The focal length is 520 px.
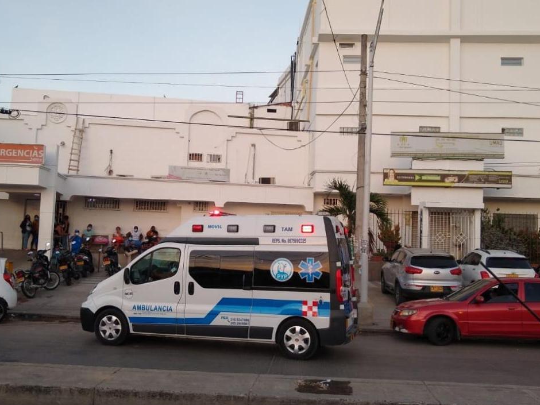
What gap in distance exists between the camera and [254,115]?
97.7 feet

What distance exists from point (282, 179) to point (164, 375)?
811 inches

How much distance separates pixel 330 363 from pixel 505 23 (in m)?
23.9

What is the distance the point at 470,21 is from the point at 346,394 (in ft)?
81.9

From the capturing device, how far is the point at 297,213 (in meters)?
25.3

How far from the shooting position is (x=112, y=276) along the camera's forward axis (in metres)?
9.23

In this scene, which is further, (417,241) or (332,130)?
(332,130)

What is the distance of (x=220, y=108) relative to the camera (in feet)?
92.7

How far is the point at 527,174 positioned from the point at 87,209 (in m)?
20.7

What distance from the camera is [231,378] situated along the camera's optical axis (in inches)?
269

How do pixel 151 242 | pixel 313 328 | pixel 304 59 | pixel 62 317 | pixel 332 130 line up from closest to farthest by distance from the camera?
1. pixel 313 328
2. pixel 62 317
3. pixel 151 242
4. pixel 332 130
5. pixel 304 59

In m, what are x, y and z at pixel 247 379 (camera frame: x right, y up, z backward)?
(-0.29, -2.33, -6.79)

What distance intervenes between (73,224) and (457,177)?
17.1 meters

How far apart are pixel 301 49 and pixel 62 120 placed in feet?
55.2

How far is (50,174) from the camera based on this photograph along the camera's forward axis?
19.3 meters

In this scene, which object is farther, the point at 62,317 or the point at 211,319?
the point at 62,317

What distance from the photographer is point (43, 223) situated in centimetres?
1881

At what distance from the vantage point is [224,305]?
873 cm

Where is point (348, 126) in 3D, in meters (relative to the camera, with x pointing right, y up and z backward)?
(3.95, 3.83, -26.00)

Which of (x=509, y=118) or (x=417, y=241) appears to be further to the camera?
(x=509, y=118)

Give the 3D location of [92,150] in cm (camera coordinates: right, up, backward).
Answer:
(-891, 263, -2572)

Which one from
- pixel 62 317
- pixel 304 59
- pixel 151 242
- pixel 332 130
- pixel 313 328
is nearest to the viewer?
pixel 313 328

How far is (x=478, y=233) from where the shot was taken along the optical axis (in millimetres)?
20716
